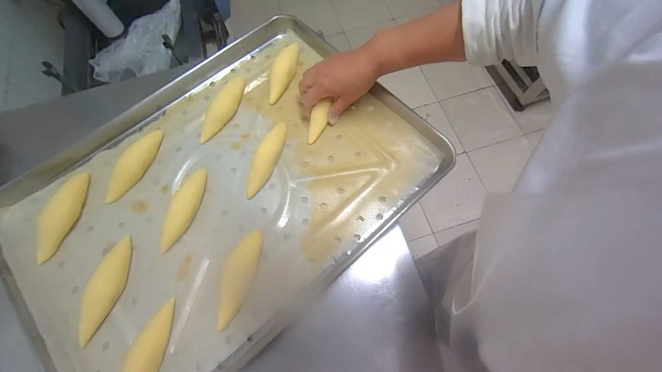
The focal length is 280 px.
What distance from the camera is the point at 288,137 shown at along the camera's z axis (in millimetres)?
468

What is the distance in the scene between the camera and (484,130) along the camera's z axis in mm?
1374

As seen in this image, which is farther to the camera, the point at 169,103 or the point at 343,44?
the point at 343,44

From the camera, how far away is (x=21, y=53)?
1.096m

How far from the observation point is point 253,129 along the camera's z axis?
47.4 cm

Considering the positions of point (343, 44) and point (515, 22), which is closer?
point (515, 22)

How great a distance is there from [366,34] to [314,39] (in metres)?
1.273

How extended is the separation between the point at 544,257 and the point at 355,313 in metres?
0.249

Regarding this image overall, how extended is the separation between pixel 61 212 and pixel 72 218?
0.052 feet

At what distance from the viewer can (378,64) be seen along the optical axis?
14.56 inches

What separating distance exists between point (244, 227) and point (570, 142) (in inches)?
14.75

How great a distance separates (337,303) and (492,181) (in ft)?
3.797

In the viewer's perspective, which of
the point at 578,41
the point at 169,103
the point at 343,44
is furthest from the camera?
the point at 343,44

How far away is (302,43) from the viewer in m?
0.527

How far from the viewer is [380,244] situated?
409 mm

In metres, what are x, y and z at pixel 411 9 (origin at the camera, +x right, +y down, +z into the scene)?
(0.470, -1.037, 1.667)

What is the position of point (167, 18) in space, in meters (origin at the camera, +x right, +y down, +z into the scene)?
(-0.550, -0.563, 0.953)

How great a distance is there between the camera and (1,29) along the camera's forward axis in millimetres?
1061

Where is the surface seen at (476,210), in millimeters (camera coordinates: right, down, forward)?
(623, 104, 1218)

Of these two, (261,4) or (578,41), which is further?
(261,4)

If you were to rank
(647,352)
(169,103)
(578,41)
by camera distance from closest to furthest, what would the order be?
(647,352) < (578,41) < (169,103)

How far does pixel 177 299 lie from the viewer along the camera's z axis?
0.384 metres

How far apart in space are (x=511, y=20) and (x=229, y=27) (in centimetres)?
178.7
